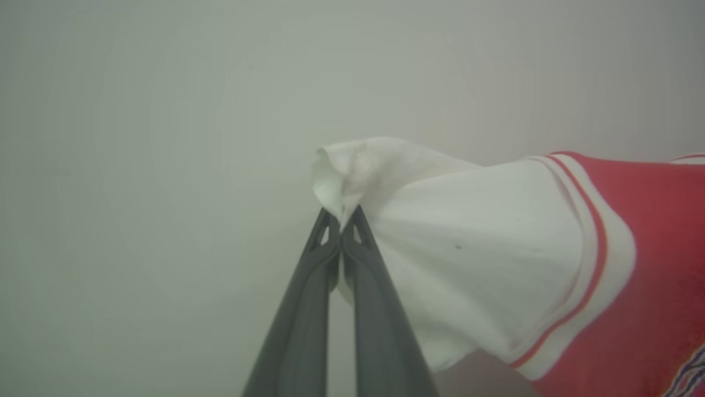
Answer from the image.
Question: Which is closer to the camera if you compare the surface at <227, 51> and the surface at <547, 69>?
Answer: The surface at <547, 69>.

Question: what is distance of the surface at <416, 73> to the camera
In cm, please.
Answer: That's 25.8 cm.

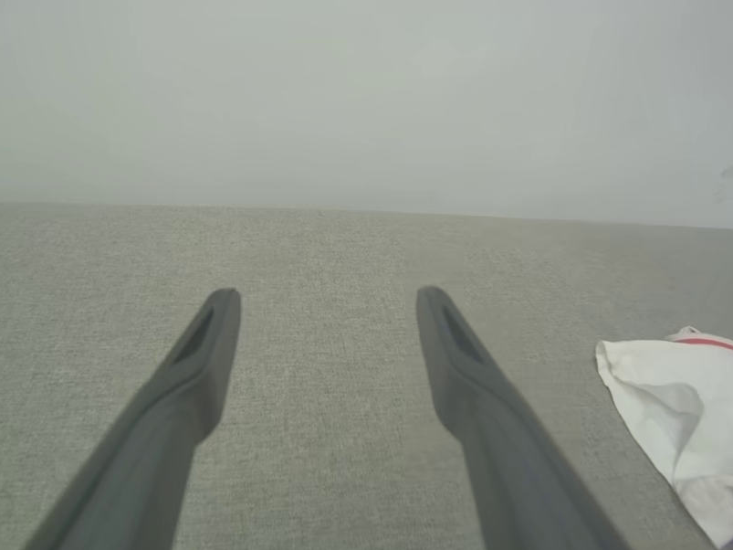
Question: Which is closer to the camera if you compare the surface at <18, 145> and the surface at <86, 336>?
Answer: The surface at <86, 336>.

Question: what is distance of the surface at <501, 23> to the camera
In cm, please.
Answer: That's 49.3 cm.

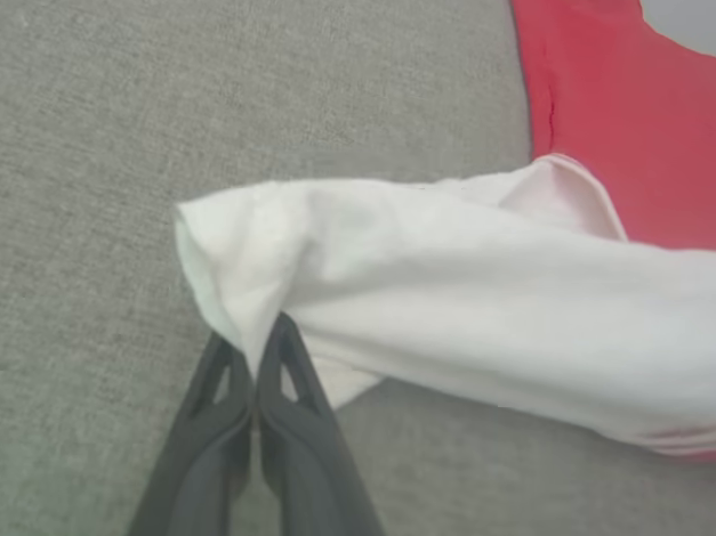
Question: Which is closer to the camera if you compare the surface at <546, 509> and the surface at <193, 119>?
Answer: The surface at <546, 509>.

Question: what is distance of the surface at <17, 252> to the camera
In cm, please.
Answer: That's 11.9 cm.

